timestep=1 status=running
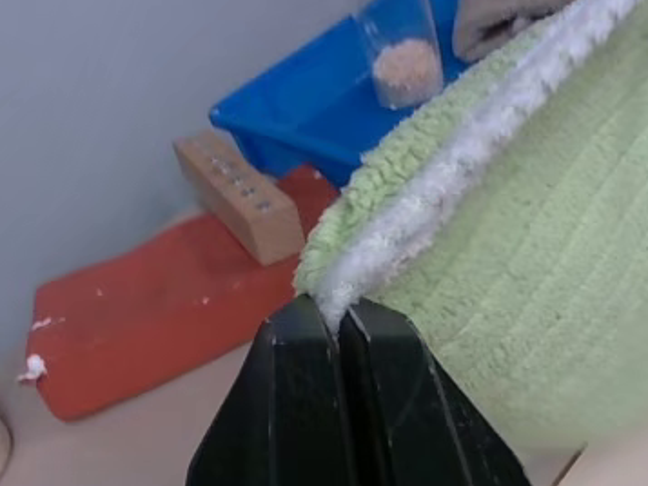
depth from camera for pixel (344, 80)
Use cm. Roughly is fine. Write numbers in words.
Sixty-seven centimetres.
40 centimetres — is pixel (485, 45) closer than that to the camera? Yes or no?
No.
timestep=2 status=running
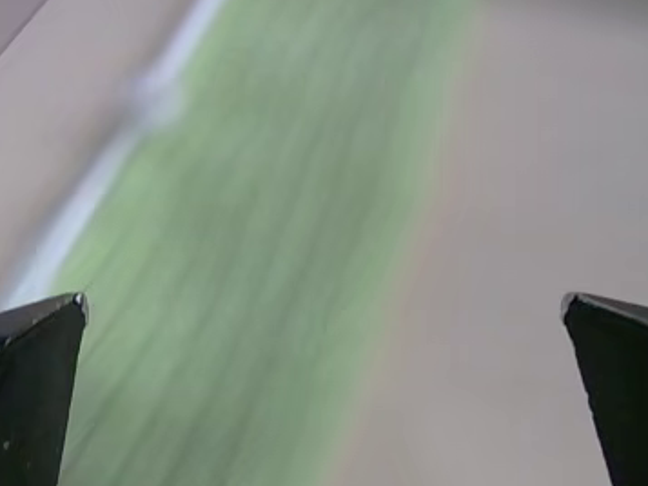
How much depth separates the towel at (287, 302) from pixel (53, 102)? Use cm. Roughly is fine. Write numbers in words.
Six centimetres.
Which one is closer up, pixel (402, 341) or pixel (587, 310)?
Pixel (587, 310).
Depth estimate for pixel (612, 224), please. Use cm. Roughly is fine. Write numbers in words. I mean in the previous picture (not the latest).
Fourteen centimetres.
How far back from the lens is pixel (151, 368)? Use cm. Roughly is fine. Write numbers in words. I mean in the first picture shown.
Forty-six centimetres.
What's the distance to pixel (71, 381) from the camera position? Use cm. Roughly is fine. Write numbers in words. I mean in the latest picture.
Ten centimetres.
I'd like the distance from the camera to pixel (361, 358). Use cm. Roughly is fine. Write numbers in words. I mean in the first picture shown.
Eight centimetres.
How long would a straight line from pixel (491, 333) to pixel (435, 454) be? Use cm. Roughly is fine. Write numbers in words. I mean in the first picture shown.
Six centimetres.
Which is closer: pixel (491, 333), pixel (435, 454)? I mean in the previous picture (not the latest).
Pixel (435, 454).
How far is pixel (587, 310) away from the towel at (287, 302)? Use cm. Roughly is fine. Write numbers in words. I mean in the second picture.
Thirteen centimetres.
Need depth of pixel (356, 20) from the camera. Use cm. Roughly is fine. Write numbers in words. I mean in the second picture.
Thirty centimetres.
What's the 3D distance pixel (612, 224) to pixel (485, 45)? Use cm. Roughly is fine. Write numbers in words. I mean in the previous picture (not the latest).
Fifty-three centimetres.
